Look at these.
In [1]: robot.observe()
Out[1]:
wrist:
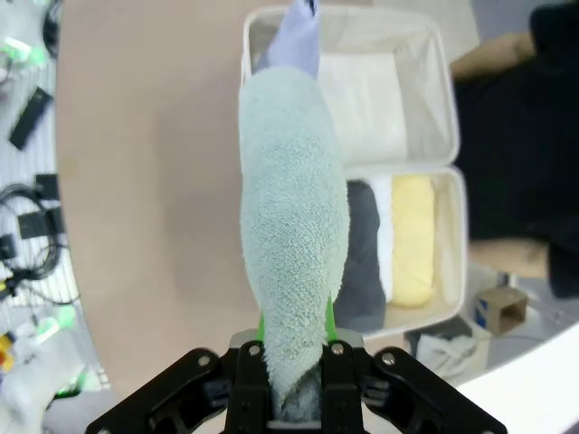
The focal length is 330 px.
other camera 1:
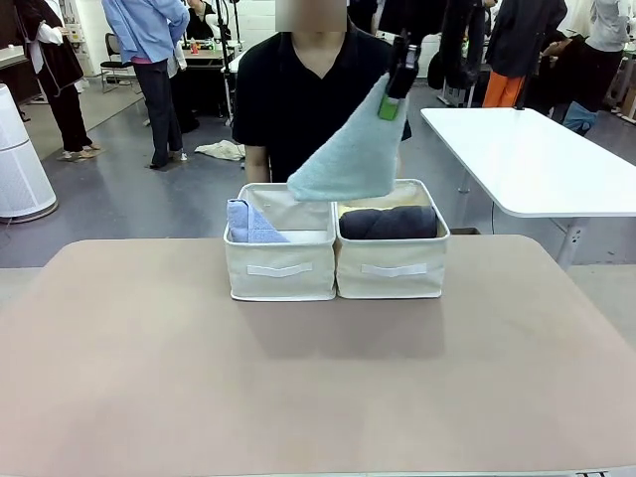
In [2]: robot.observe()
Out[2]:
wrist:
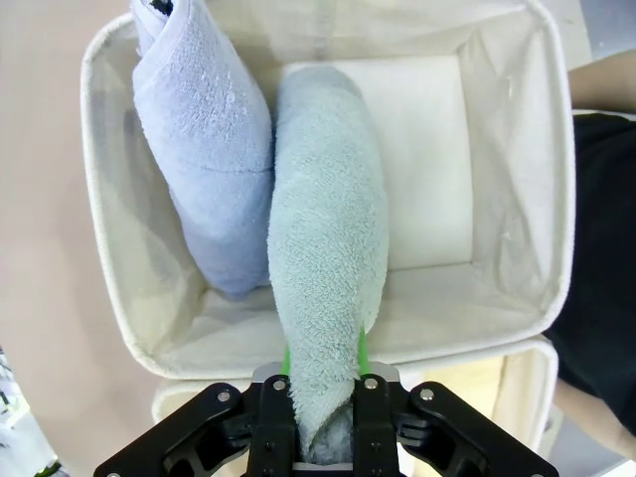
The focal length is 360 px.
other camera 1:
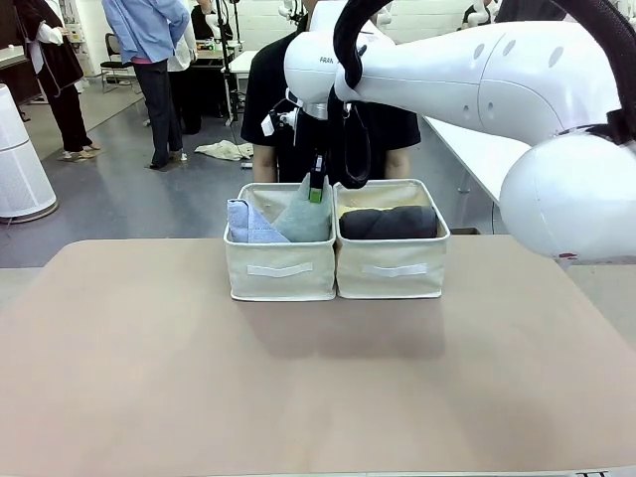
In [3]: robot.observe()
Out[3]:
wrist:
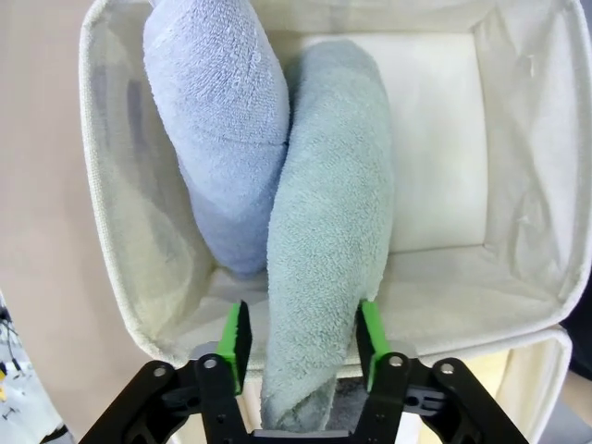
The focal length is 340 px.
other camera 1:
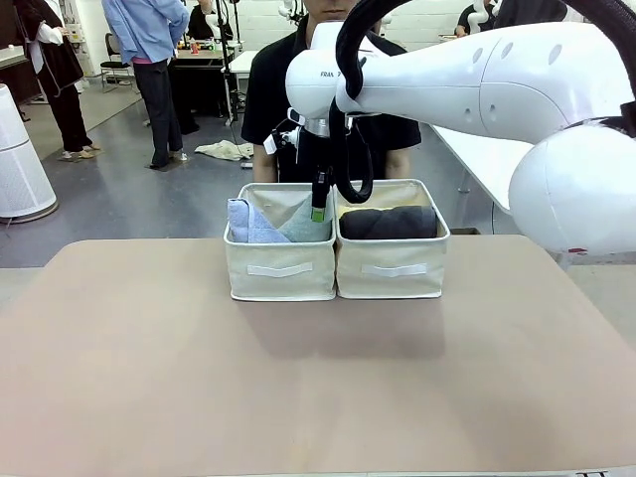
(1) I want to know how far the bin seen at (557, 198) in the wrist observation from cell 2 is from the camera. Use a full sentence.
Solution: The camera is separated from the bin seen at (557, 198) in the wrist observation from cell 2 by 19 cm.
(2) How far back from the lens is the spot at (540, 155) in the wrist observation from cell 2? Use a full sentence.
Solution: The camera is separated from the spot at (540, 155) in the wrist observation from cell 2 by 20 cm.
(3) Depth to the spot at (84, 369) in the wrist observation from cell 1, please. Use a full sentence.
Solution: Seen from the camera, the spot at (84, 369) in the wrist observation from cell 1 lies at a depth of 66 cm.
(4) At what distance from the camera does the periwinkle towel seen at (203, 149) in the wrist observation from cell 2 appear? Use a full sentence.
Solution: The camera is separated from the periwinkle towel seen at (203, 149) in the wrist observation from cell 2 by 18 cm.
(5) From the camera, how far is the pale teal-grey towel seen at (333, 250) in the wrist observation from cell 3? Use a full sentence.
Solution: Relative to the camera, the pale teal-grey towel seen at (333, 250) in the wrist observation from cell 3 sits at a depth of 13 cm.
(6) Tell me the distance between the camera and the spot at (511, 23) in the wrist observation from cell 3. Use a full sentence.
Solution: Measured from the camera, the spot at (511, 23) in the wrist observation from cell 3 is 17 cm away.
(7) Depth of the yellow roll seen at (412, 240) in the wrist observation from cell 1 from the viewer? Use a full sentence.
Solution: The estimated depth of the yellow roll seen at (412, 240) in the wrist observation from cell 1 from the camera is 50 cm.
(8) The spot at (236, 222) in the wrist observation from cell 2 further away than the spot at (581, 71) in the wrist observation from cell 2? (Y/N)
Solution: N.
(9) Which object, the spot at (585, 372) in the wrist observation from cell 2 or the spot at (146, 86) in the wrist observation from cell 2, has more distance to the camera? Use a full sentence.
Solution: Of the pair the spot at (585, 372) in the wrist observation from cell 2 and the spot at (146, 86) in the wrist observation from cell 2, the one farther out is the spot at (585, 372) in the wrist observation from cell 2.
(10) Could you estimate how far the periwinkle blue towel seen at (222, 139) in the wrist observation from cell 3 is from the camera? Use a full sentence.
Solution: The range from the camera to the periwinkle blue towel seen at (222, 139) in the wrist observation from cell 3 is 16 cm.
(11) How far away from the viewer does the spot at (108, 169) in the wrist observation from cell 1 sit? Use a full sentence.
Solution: The camera sees the spot at (108, 169) in the wrist observation from cell 1 at a depth of 49 cm.
